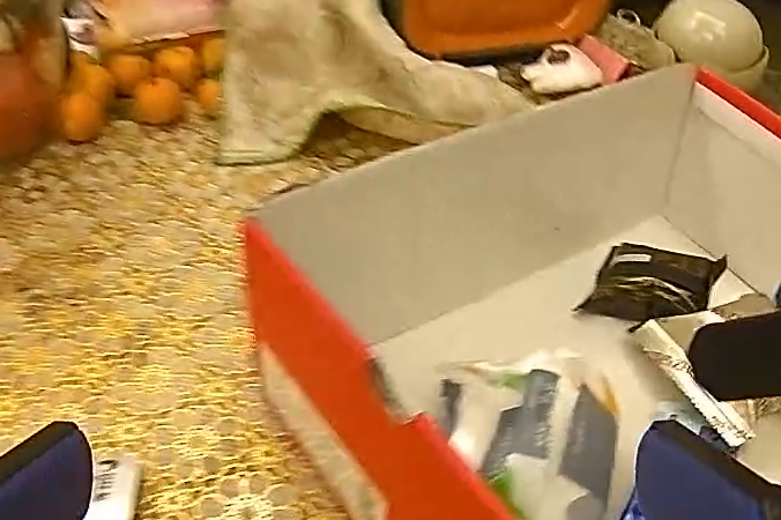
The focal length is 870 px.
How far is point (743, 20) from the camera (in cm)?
58.6
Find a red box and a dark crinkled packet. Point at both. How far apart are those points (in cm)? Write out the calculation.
Red box: pixel (461, 249), depth: about 42.6 cm
Dark crinkled packet: pixel (640, 284), depth: about 43.1 cm
Difference across the image: about 9.6 cm
Depth difference = 43.1 - 42.6 = 0.5 cm
Distance = sqrt(difference across the image^2 + depth difference^2) = sqrt(9.6^2 + 0.5^2) = 9.6 cm
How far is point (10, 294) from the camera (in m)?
0.454
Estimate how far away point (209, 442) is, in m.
0.382
